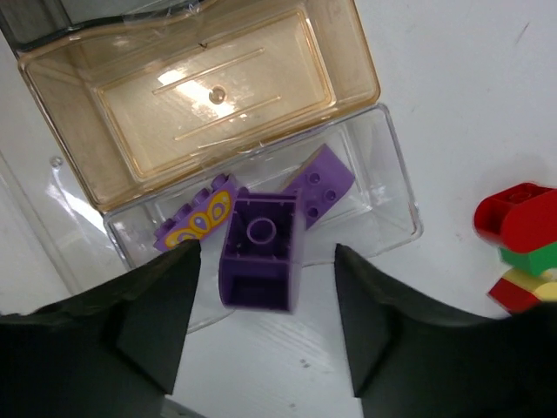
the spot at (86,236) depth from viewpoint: 0.239 metres
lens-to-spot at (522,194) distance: 0.250 metres
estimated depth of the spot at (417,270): 0.272 metres
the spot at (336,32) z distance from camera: 0.191 metres
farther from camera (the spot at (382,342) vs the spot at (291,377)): the spot at (291,377)
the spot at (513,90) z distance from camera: 0.250 metres
